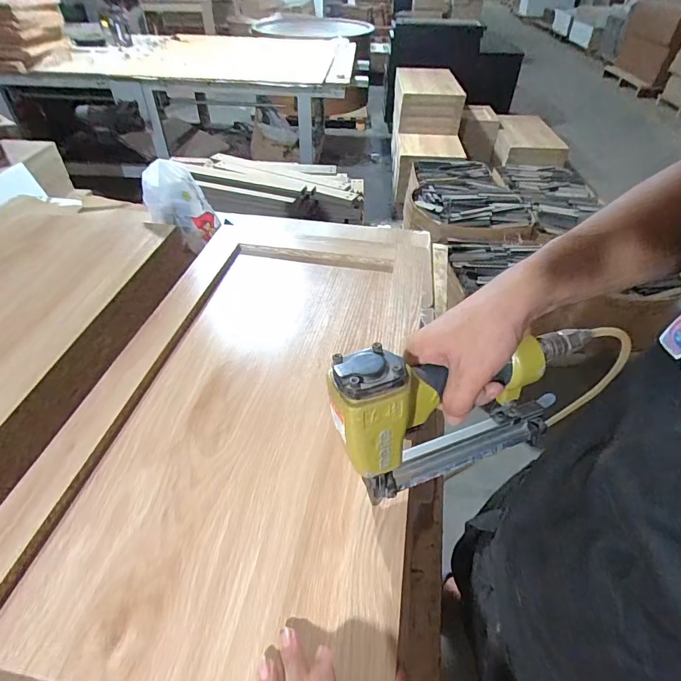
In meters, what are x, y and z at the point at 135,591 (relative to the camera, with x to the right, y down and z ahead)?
(-0.186, 0.229, 0.379)

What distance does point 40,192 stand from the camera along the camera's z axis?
1822 mm

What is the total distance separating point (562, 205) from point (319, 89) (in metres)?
1.44

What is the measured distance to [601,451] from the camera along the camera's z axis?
30.2cm

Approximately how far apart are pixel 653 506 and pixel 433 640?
0.35 metres

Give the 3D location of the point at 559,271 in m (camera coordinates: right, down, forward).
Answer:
(0.182, -0.057, 0.345)

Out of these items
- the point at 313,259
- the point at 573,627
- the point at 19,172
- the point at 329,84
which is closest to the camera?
the point at 573,627

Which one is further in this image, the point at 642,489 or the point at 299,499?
the point at 299,499

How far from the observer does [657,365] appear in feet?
0.93

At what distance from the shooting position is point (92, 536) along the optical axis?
0.41 meters

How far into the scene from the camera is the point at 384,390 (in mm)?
320

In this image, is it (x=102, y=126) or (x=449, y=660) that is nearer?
(x=449, y=660)

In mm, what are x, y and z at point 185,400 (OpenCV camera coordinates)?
(-200, 77, 538)

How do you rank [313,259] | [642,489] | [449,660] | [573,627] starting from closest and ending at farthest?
[642,489], [573,627], [313,259], [449,660]

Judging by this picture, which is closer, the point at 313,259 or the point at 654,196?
the point at 654,196

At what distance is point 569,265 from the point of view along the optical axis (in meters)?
0.35

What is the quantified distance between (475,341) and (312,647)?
28.7cm

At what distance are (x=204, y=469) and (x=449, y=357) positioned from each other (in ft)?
0.99

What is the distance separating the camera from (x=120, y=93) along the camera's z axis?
87.71 inches

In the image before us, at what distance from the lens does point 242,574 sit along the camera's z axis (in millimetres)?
393

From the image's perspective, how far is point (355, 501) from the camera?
1.415 feet

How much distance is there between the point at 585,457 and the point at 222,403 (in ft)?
1.32

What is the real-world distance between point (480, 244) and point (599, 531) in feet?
5.44
